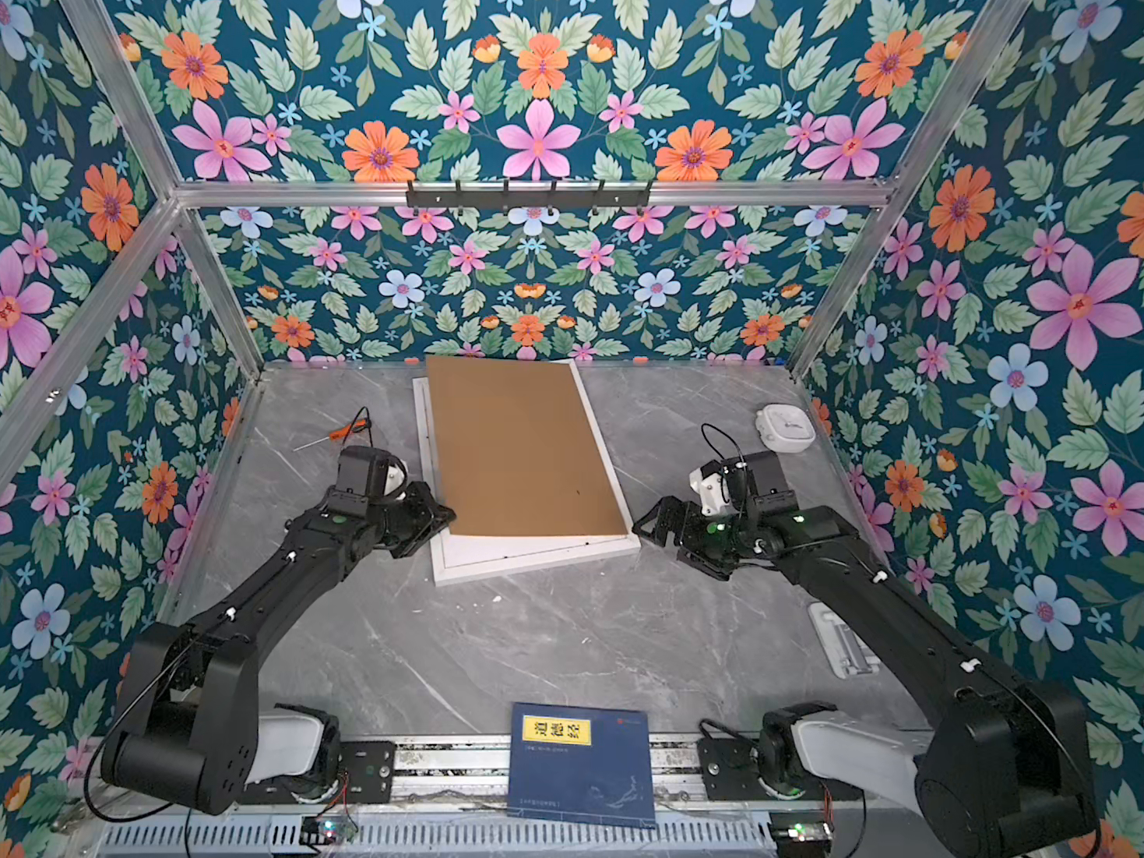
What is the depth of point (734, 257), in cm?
106.5
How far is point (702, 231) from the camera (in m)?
1.020
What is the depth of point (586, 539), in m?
0.934
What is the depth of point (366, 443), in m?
1.098
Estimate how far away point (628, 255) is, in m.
1.065
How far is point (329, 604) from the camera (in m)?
0.900
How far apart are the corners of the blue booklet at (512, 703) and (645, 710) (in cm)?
18.4
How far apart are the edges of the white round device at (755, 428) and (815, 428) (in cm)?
11.6
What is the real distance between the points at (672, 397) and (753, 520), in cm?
55.8
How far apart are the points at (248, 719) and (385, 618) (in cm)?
45.7
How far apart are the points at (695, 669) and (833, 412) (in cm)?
62.3
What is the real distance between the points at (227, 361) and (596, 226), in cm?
78.1
